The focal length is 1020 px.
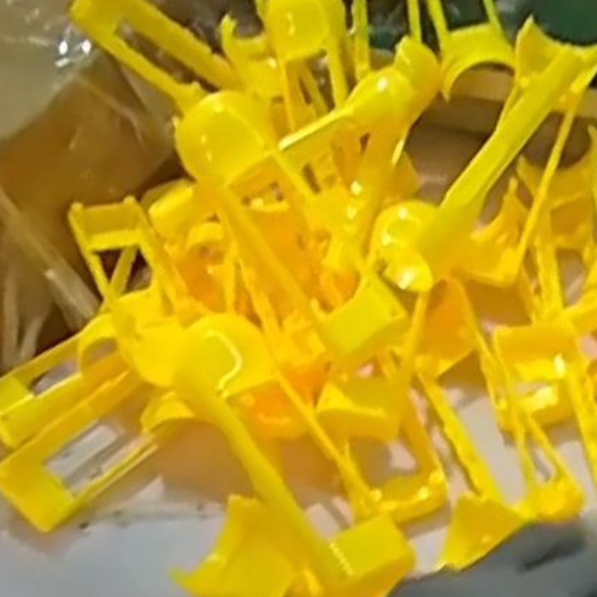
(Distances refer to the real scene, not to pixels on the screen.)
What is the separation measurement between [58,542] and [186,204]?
0.20 m

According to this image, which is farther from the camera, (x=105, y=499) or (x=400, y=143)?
(x=400, y=143)

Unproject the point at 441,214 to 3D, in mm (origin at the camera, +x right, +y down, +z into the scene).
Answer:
(74, -43, 524)

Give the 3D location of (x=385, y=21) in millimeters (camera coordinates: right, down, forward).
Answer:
(60, -188, 714)

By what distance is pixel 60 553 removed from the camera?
20.16 inches

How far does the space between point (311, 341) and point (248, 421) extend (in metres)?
0.06

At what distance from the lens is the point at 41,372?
0.60 meters

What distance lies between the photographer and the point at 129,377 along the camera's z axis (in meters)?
0.56

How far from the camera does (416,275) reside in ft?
1.79

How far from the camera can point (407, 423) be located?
504 mm

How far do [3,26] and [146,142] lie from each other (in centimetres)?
13.7

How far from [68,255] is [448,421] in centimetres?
26.2

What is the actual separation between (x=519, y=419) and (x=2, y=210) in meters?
0.31

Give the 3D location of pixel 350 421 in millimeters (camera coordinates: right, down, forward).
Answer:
(26, 61, 497)

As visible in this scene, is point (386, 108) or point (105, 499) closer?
point (105, 499)

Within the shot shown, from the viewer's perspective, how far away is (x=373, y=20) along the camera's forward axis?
27.97 inches

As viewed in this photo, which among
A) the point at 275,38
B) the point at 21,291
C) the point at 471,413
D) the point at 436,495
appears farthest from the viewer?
the point at 275,38

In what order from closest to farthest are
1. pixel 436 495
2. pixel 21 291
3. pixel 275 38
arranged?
pixel 436 495
pixel 21 291
pixel 275 38

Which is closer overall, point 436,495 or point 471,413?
point 436,495

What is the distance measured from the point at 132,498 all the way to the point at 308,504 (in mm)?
90

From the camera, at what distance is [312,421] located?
501mm

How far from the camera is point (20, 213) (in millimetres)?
603

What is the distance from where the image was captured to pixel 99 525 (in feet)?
1.71
